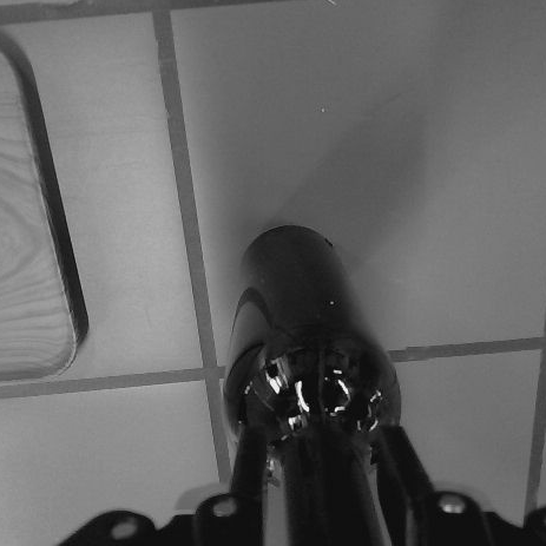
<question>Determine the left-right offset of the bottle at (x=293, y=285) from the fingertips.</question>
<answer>left: 0.7 centimeters</answer>
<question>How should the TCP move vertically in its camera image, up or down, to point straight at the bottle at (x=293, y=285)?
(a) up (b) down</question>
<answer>a</answer>
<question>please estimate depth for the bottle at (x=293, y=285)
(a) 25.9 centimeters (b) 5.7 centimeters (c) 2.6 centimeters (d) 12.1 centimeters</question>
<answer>a</answer>
